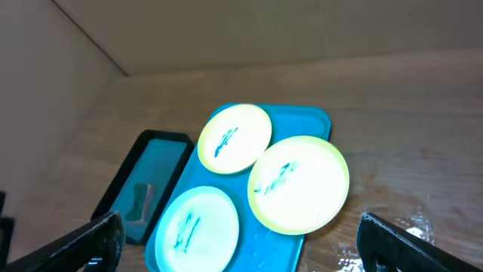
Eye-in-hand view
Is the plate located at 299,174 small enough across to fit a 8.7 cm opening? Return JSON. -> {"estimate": false}
